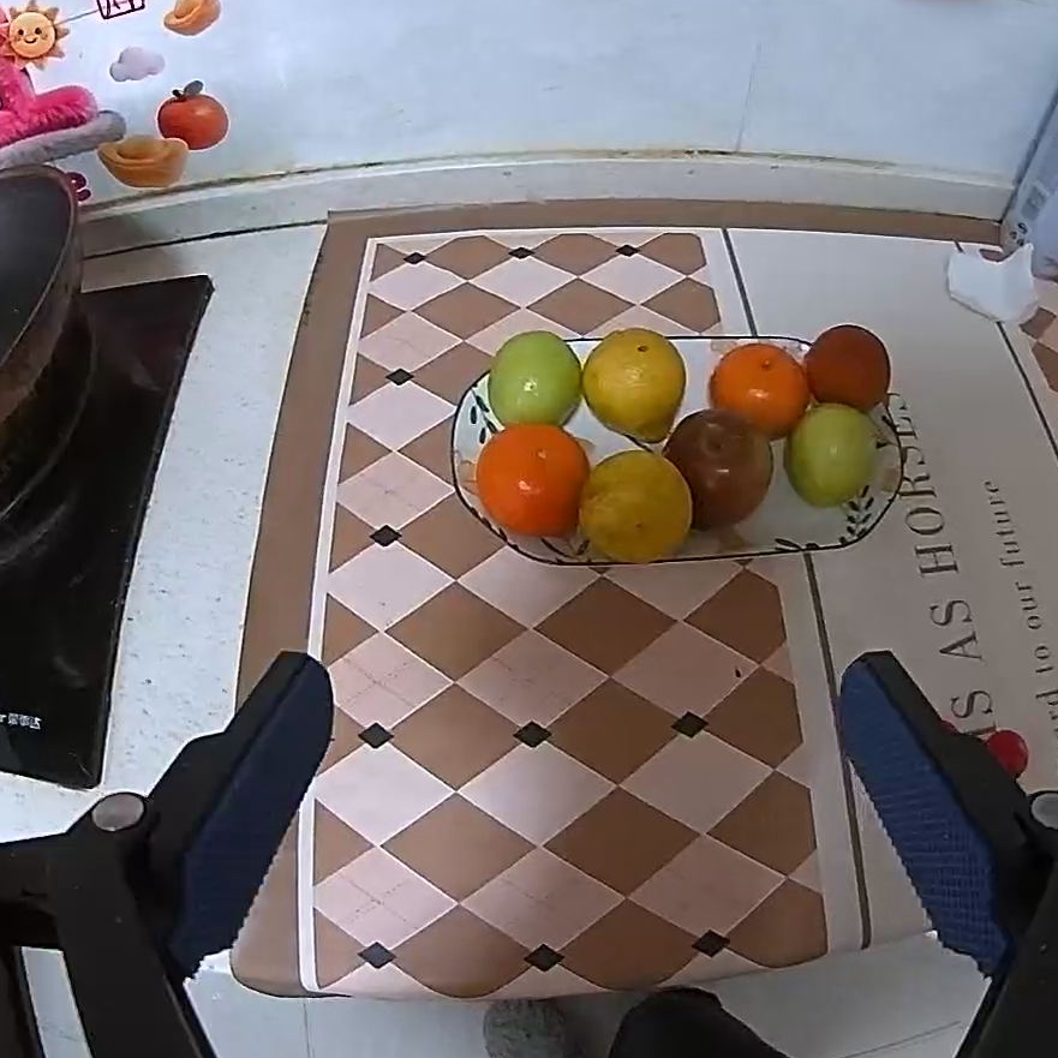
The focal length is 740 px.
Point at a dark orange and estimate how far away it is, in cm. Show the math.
Pixel: (532, 471)
Edges: (519, 534), (541, 424)
Span in the image = √((541 − 519)² + (534 − 424)²) = 112 px
Actual span ≈ 5.9 cm
Depth = focal length × actual span ÷ span in the image = 740 × 5.9 ÷ 112 = 39.0 cm
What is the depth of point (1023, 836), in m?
0.066
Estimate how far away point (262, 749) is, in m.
0.087
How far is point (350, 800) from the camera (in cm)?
33.7
